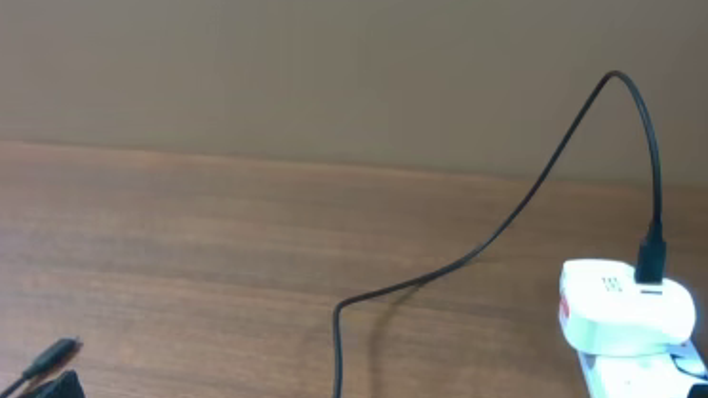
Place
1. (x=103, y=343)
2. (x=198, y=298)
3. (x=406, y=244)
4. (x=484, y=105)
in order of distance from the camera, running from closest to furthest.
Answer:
(x=103, y=343)
(x=198, y=298)
(x=406, y=244)
(x=484, y=105)

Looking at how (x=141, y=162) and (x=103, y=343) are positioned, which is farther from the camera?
(x=141, y=162)

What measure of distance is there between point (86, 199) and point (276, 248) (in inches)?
8.29

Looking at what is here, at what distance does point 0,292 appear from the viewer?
1.481ft

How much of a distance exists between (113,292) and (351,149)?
0.934 feet

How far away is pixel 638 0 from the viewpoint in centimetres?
52.4

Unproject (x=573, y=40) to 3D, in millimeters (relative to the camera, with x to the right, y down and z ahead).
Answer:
(201, -144, 550)

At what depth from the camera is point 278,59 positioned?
2.029ft

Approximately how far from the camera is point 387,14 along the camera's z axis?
22.63 inches

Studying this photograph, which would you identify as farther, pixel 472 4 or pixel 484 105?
pixel 484 105

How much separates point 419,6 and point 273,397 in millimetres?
375

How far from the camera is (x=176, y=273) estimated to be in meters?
0.47

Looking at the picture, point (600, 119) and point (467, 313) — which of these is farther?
point (600, 119)

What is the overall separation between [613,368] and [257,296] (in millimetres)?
237

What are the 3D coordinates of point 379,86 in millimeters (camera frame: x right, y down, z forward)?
(26, -111, 608)

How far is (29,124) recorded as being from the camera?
0.72m

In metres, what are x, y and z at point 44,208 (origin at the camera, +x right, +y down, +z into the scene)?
(-0.280, 0.008, 0.572)

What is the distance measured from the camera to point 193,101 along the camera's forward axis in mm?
660

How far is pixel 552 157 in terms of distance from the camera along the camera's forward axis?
1.950ft

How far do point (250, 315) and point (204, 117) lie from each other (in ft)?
1.01

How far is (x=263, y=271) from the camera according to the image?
0.47 m

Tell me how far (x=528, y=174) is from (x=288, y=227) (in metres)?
0.25

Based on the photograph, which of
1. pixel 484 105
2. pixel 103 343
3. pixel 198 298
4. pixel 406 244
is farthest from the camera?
pixel 484 105
